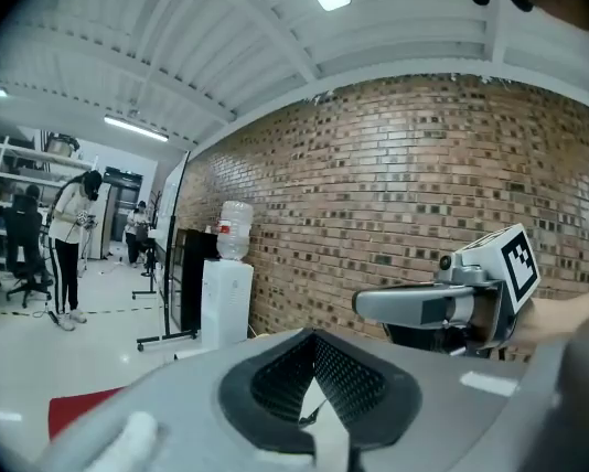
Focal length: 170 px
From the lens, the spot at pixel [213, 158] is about 2.33 metres away.
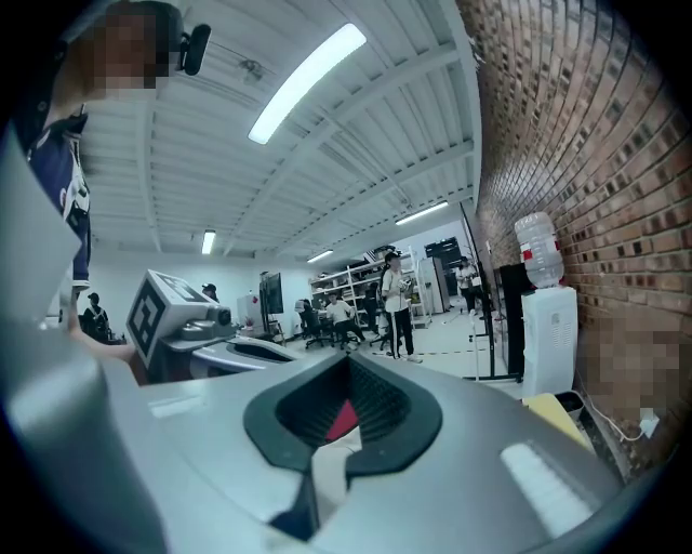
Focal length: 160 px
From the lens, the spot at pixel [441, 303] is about 4.43 metres away.
